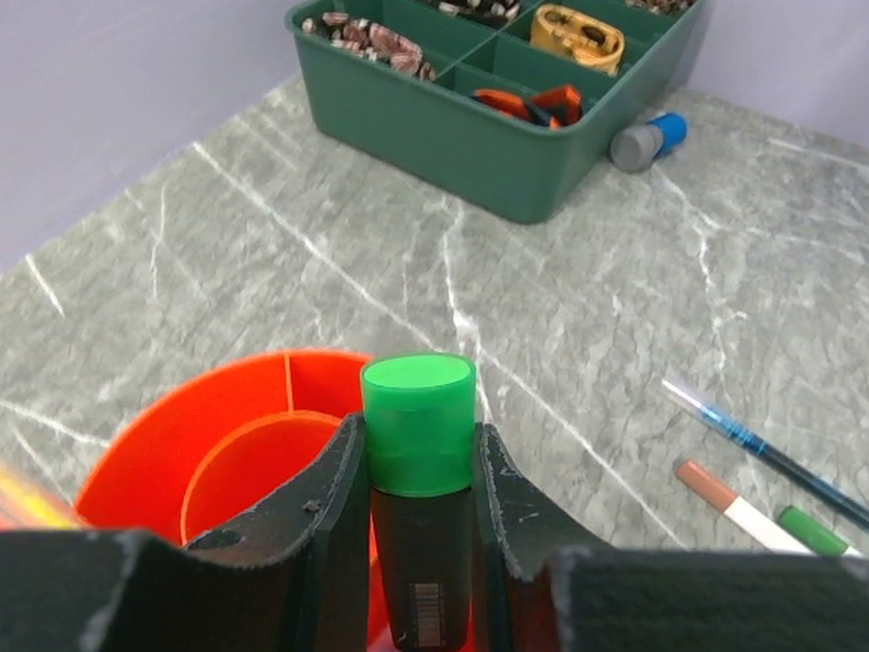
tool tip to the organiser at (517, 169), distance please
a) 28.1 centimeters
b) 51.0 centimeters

a

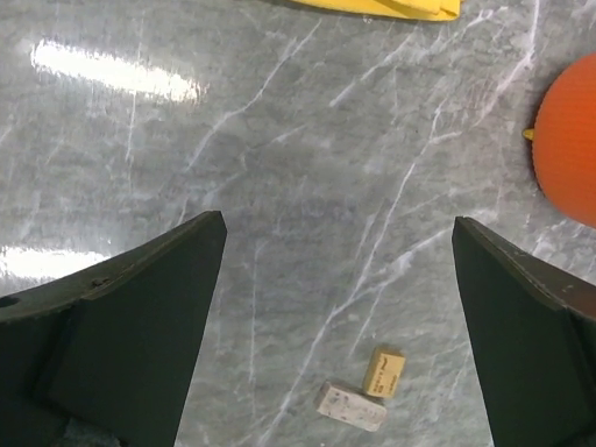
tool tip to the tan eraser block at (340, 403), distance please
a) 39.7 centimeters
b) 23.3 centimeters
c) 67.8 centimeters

b

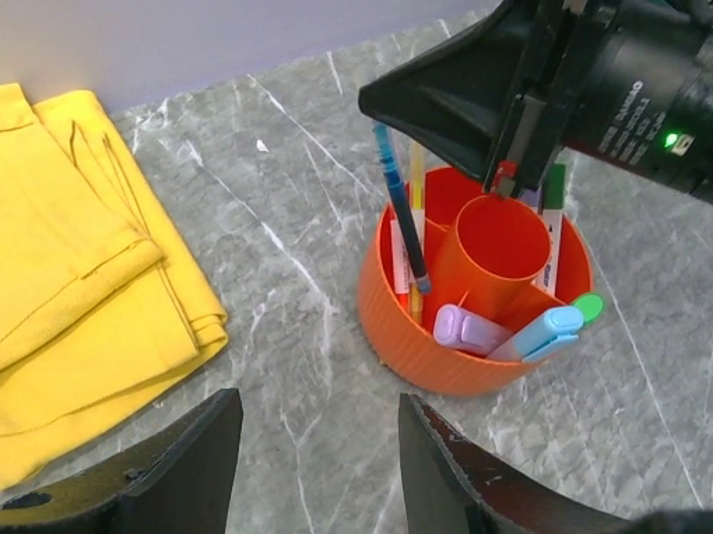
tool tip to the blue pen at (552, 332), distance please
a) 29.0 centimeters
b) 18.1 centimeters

b

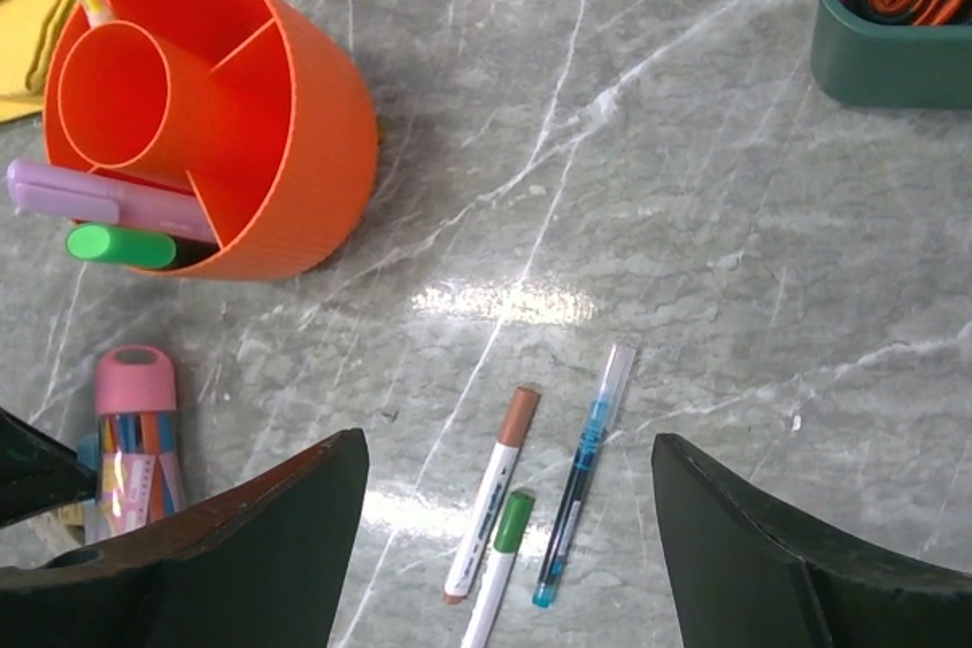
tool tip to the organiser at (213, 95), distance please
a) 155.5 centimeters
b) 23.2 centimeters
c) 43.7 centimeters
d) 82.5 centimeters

b

